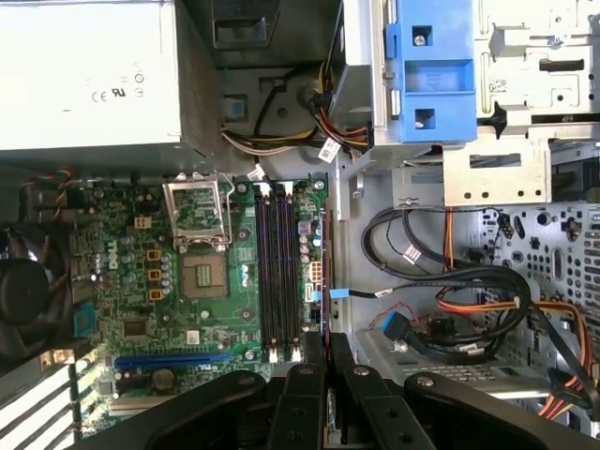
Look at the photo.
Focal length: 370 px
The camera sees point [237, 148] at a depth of 0.353 metres.
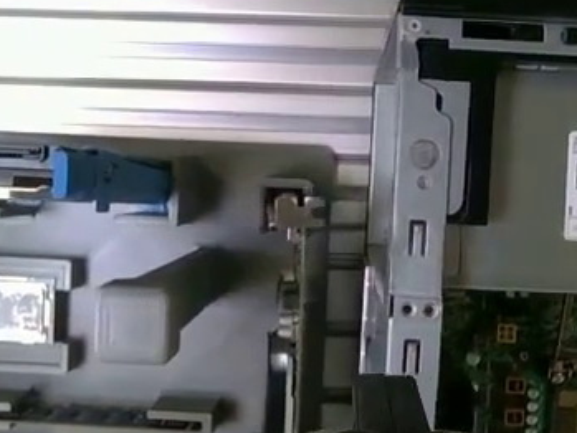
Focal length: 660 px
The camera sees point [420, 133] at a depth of 0.204 metres.
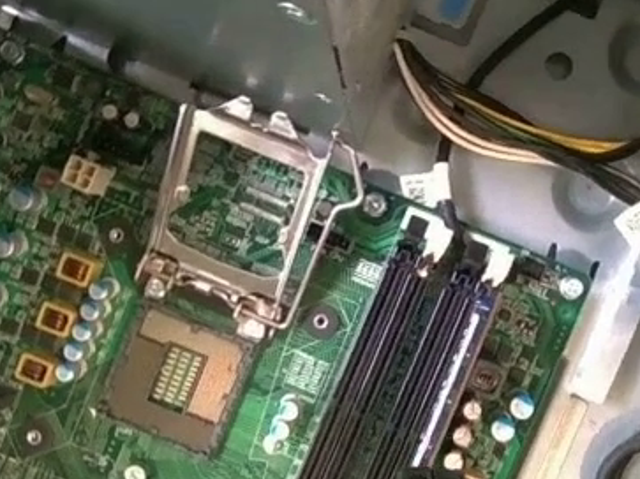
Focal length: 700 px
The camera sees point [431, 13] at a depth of 0.244 metres.
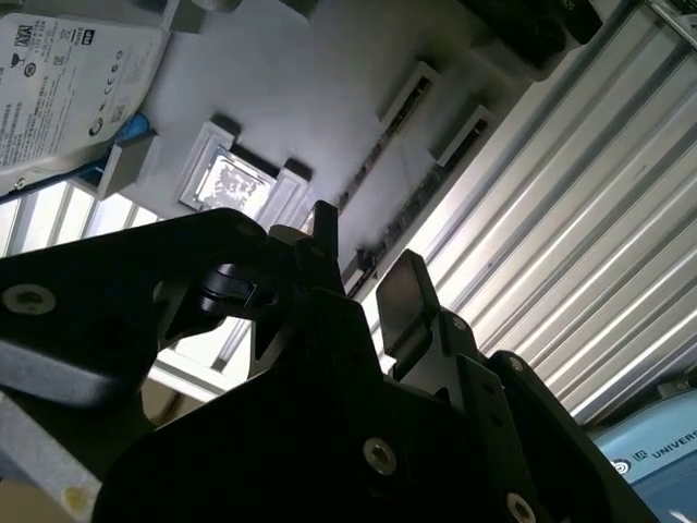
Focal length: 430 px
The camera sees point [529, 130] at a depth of 0.243 metres.
